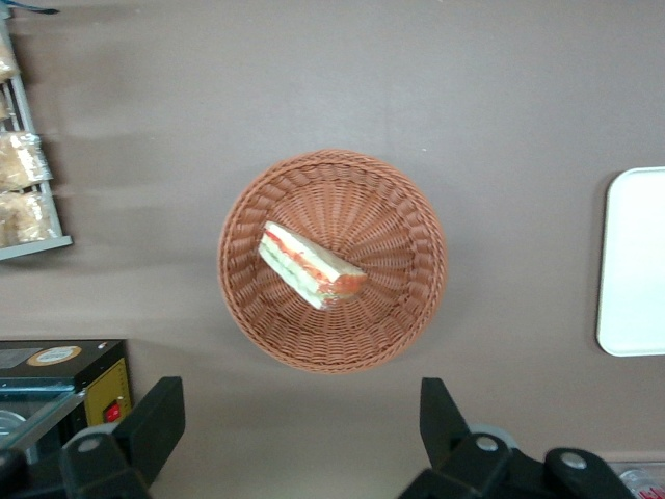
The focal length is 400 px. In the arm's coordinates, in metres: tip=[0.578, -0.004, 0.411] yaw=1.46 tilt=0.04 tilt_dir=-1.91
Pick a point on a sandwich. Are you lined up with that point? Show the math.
Sandwich: at (310, 264)
Going straight down, the gripper lands at: (334, 254)
Offset right in the image ≈ -0.027 m
Offset up in the image ≈ -0.006 m
Image right, in the arm's axes = (cos(yaw), sin(yaw)) = (cos(1.46), sin(1.46)) = (0.111, 0.994)
Image up, in the arm's axes = (-sin(yaw), cos(yaw)) = (-0.994, 0.111)
Move = offset right × image right + offset up × image up = -0.027 × (0.111, 0.994) + (-0.006) × (-0.994, 0.111) = (0.003, -0.028) m
New position = tip + move = (0.578, -0.004) + (0.003, -0.028) = (0.581, -0.032) m
Length of the move = √(0.003² + (-0.028)²) = 0.028 m
Lined up (within 0.02 m)? 0.028 ≥ 0.02, so no
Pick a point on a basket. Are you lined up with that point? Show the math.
Basket: at (358, 224)
Going straight down, the gripper lands at: (334, 254)
Offset right in the image ≈ 0.031 m
Offset up in the image ≈ 0.033 m
Image right, in the arm's axes = (cos(yaw), sin(yaw)) = (cos(1.46), sin(1.46)) = (0.111, 0.994)
Image up, in the arm's axes = (-sin(yaw), cos(yaw)) = (-0.994, 0.111)
Move = offset right × image right + offset up × image up = 0.031 × (0.111, 0.994) + 0.033 × (-0.994, 0.111) = (-0.029, 0.034) m
New position = tip + move = (0.578, -0.004) + (-0.029, 0.034) = (0.549, 0.030) m
Length of the move = √((-0.029)² + 0.034²) = 0.045 m
Lined up (within 0.02 m)? 0.045 ≥ 0.02, so no
